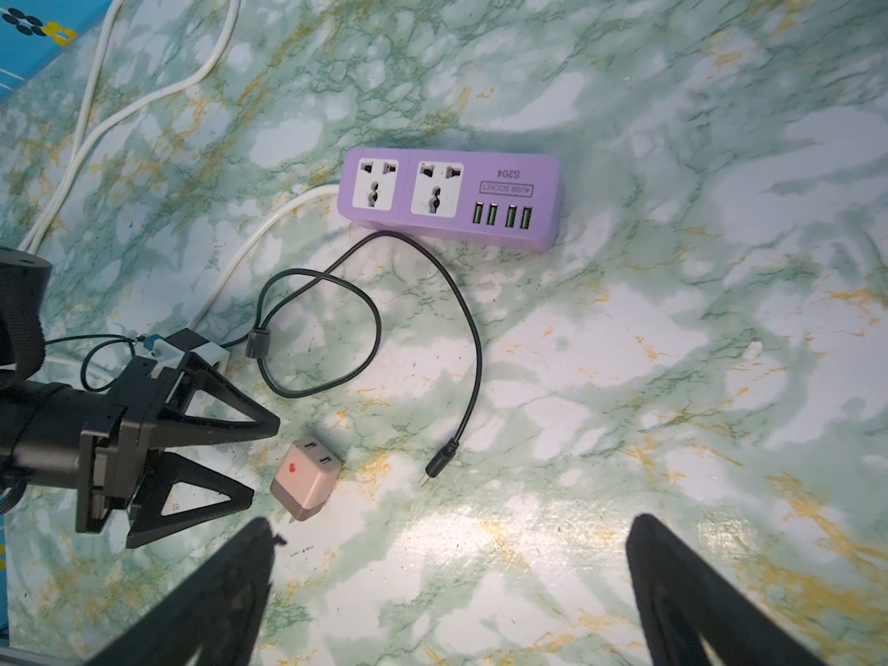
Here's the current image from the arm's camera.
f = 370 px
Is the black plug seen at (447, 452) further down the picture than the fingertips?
No
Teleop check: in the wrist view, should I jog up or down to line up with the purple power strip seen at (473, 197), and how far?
51 mm up
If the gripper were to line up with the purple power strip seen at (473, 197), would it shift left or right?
Right
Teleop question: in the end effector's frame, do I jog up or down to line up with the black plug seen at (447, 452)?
Down
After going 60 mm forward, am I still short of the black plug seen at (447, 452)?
Yes
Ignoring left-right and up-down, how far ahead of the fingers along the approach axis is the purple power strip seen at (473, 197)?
179 mm
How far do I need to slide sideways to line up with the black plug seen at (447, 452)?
3 mm right
